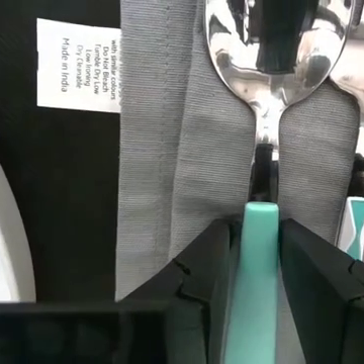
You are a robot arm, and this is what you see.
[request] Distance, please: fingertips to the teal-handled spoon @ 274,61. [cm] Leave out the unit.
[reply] 5.5
